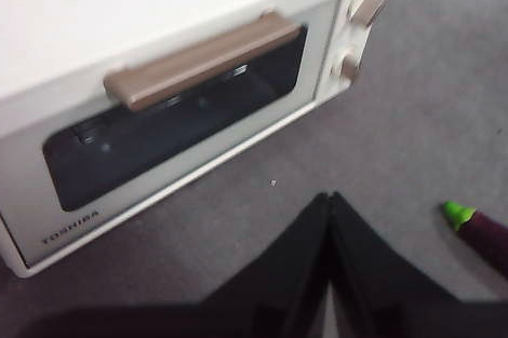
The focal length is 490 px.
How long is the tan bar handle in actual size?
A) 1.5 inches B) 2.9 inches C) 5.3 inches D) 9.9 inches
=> C
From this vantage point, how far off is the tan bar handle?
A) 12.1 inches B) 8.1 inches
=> A
